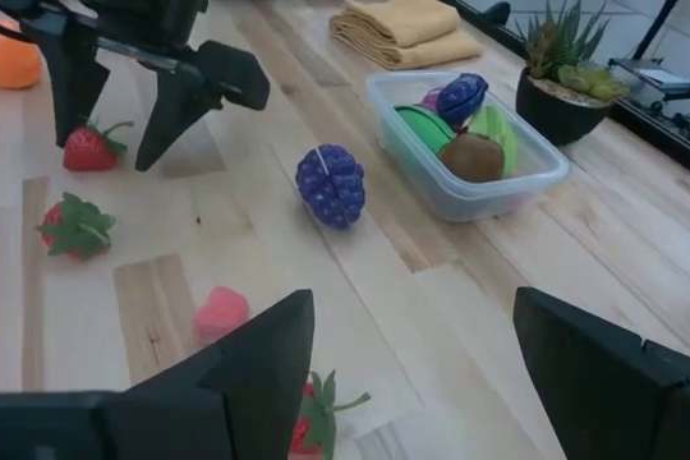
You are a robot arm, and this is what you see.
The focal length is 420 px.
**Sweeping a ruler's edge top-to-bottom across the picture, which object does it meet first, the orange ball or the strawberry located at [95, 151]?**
the orange ball

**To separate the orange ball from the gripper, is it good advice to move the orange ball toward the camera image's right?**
no

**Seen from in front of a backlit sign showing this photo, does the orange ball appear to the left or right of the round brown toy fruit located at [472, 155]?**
left

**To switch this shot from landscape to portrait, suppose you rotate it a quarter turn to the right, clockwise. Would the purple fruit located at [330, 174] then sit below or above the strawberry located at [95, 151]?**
below

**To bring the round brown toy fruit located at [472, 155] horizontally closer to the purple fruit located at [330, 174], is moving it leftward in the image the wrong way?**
no

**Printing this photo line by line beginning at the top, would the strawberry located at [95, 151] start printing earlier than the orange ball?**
no

